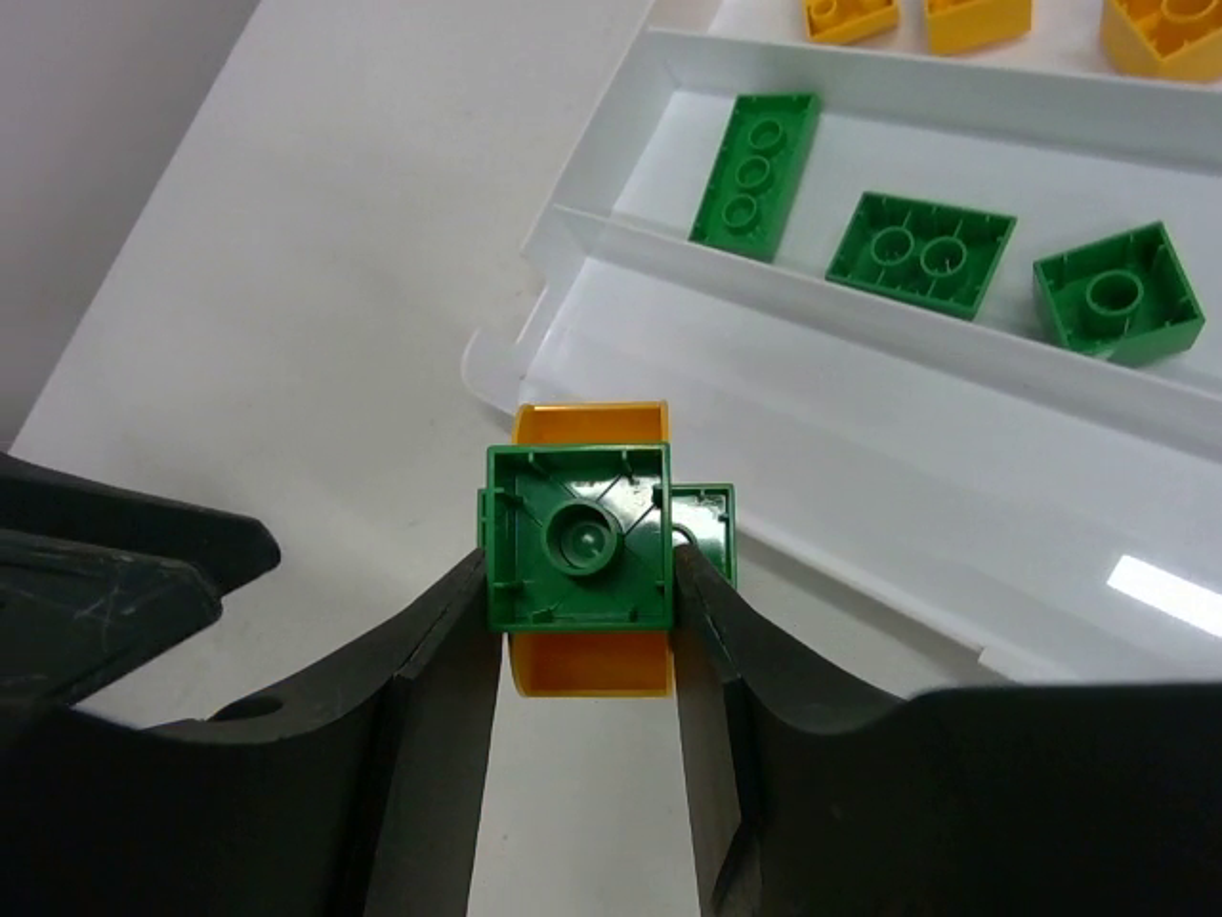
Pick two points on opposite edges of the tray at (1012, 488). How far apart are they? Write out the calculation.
True size ≈ 16.9 cm
Opposite edges: (836, 576), (893, 56)
Size in pixels = √((893 − 836)² + (576 − 56)²) = 523 px
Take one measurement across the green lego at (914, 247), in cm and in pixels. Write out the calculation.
True size ≈ 4.5 cm
Opposite edges: (848, 229), (994, 269)
Size in pixels = √((994 − 848)² + (269 − 229)²) = 151 px
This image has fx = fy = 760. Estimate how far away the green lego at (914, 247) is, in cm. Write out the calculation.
Depth = focal length × true size ÷ size in pixels = 760 × 4.5 ÷ 151 = 22.6 cm
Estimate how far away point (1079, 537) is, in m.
0.209
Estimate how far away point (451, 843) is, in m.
0.095
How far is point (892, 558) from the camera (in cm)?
23.1
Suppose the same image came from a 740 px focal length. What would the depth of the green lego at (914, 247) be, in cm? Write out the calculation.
Depth = focal length × true size ÷ size in pixels = 740 × 4.5 ÷ 151 = 22.1 cm
